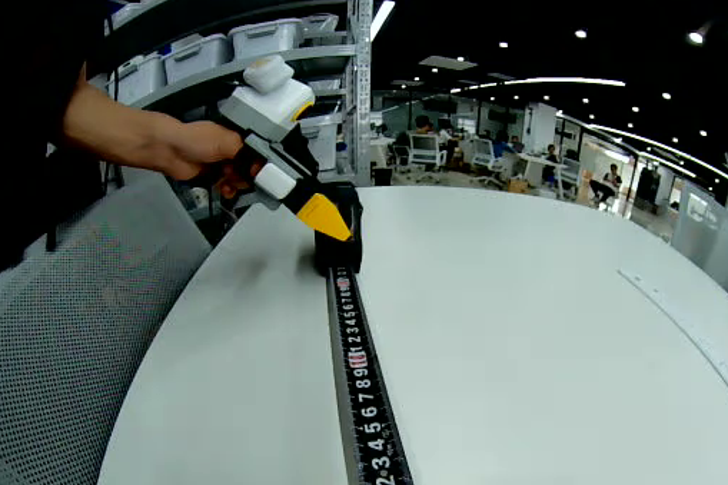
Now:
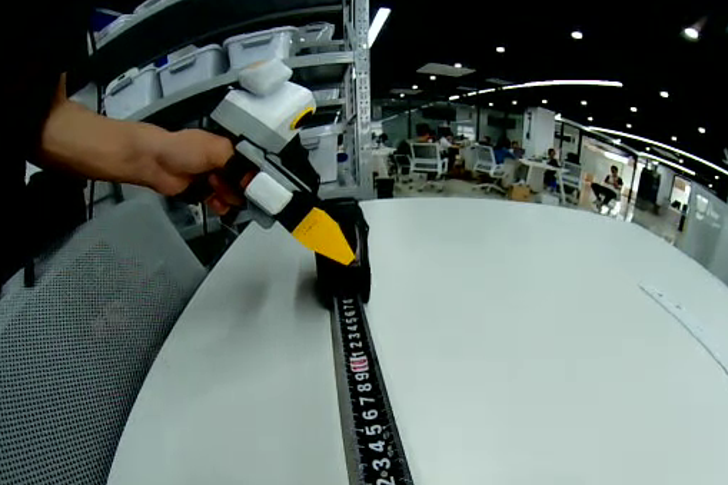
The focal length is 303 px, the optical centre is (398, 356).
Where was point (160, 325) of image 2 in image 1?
[165, 298]
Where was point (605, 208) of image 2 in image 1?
[603, 205]
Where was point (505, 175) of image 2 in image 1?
[503, 168]
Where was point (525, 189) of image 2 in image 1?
[523, 183]
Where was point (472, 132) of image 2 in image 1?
[472, 125]
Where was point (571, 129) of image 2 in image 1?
[572, 126]
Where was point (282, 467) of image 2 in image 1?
[279, 412]
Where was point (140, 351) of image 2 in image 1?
[145, 322]
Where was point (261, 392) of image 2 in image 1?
[261, 351]
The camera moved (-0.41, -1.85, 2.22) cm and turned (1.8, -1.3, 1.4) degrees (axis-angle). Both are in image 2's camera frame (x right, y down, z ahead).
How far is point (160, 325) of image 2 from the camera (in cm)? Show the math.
Match in image 1: (165, 298)
Lens distortion: too large to triangulate
Depth by eye: about 25.7 cm
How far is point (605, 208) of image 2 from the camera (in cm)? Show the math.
Match in image 1: (603, 205)
Lens distortion: too large to triangulate
Depth by eye: about 366.4 cm
